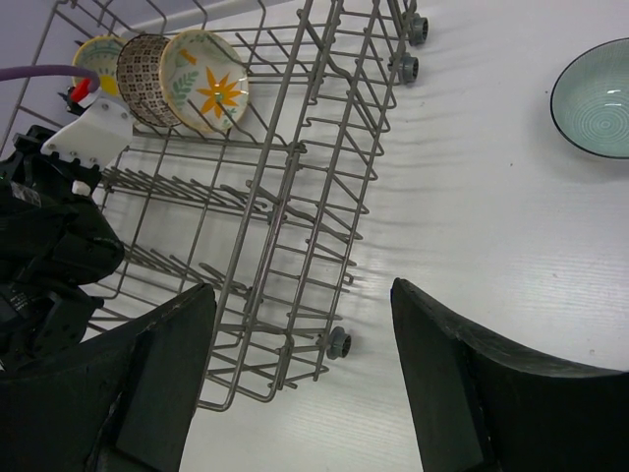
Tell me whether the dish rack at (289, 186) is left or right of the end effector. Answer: left
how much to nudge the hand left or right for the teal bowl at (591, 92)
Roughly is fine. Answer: right 27 cm
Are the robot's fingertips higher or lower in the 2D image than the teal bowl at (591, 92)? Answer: lower
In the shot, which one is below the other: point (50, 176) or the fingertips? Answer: the fingertips
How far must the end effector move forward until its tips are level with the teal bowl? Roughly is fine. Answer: about 26 cm
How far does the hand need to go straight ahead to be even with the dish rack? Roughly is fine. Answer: about 12 cm
